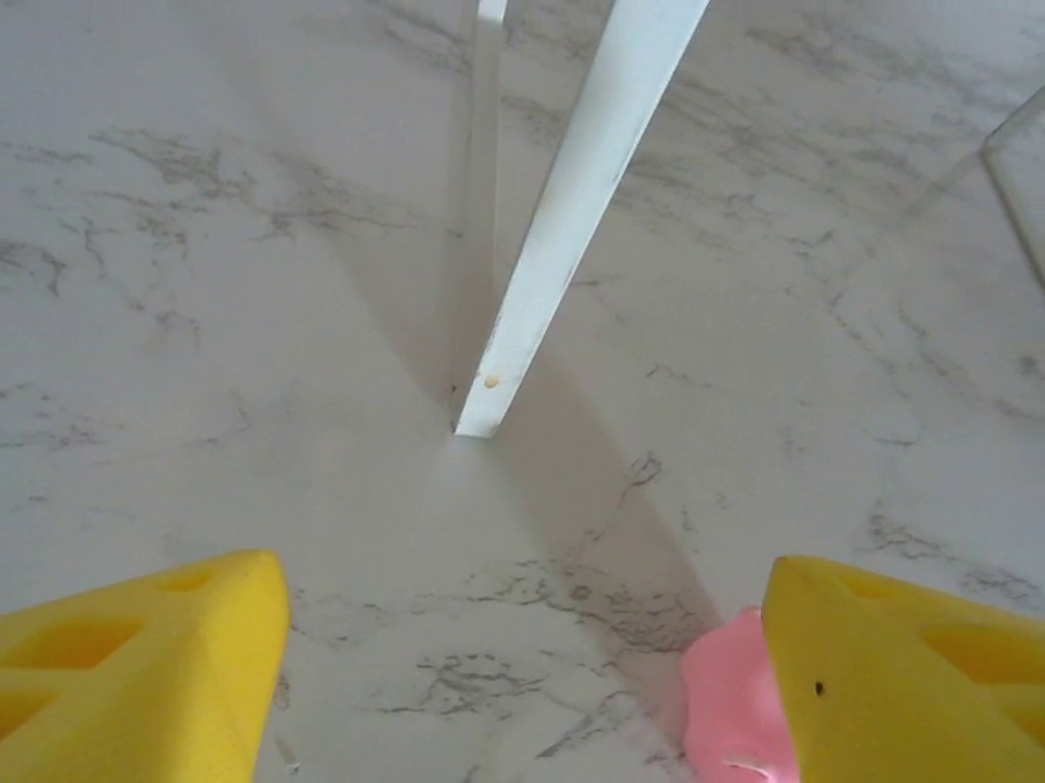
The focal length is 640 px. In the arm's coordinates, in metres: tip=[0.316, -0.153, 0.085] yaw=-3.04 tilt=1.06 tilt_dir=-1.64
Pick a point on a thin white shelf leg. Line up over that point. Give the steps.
Thin white shelf leg: pixel (647, 33)
Spot straight below the gripper: (438, 651)
Offset right in the picture ≈ 0.000 m
Offset up in the picture ≈ 0.060 m
Picture right, in the arm's axes = (cos(yaw), sin(yaw)) = (cos(-3.04), sin(-3.04)) = (-0.995, -0.101)
Picture up, in the arm's axes = (-sin(yaw), cos(yaw)) = (0.101, -0.995)
Move = offset right × picture right + offset up × picture up = 0.000 × (-0.995, -0.101) + 0.060 × (0.101, -0.995) = (0.006, -0.060) m
Goal = tip + move = (0.316, -0.153) + (0.006, -0.060) = (0.322, -0.213) m
Length of the move = √(0.006² + (-0.060)²) = 0.060 m
Lined up before moving (within 0.02 m)? 0.060 ≥ 0.02, so no
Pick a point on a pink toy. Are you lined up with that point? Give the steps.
Pink toy: pixel (738, 738)
Spot straight below the gripper: (438, 651)
Offset right in the picture ≈ 0.067 m
Offset up in the picture ≈ -0.018 m
Picture right, in the arm's axes = (cos(yaw), sin(yaw)) = (cos(-3.04), sin(-3.04)) = (-0.995, -0.101)
Picture up, in the arm's axes = (-sin(yaw), cos(yaw)) = (0.101, -0.995)
Move = offset right × picture right + offset up × picture up = 0.067 × (-0.995, -0.101) + (-0.018) × (0.101, -0.995) = (-0.068, 0.011) m
Goal = tip + move = (0.316, -0.153) + (-0.068, 0.011) = (0.248, -0.142) m
Length of the move = √((-0.068)² + 0.011²) = 0.069 m
Lined up (within 0.02 m)? 0.069 ≥ 0.02, so no
